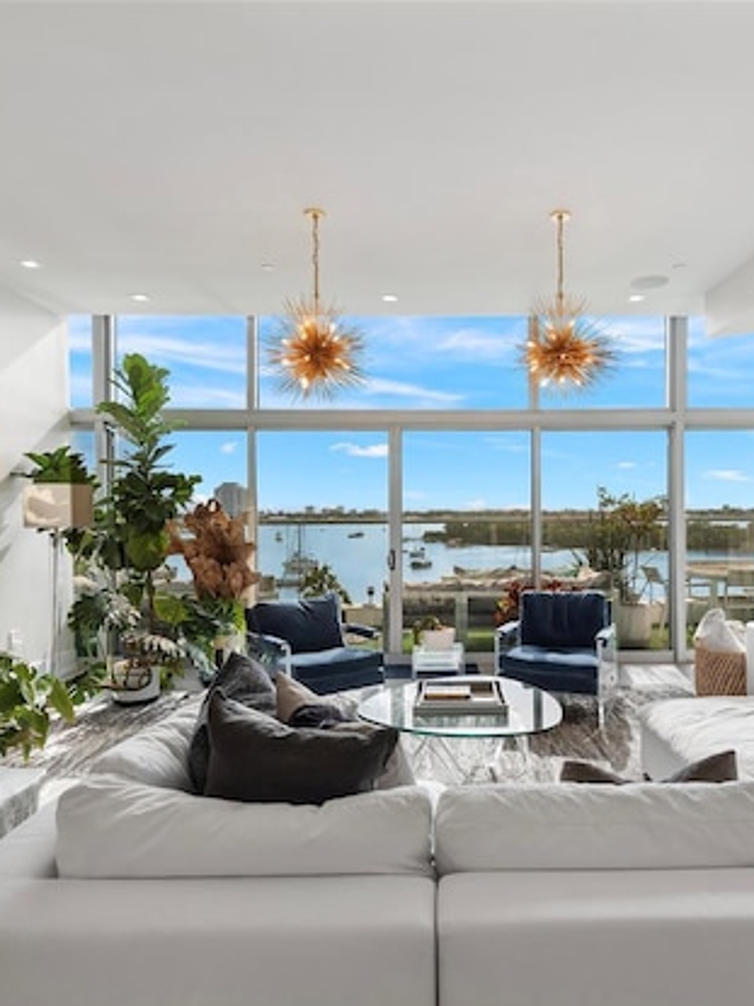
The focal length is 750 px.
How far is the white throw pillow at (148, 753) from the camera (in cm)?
197.0
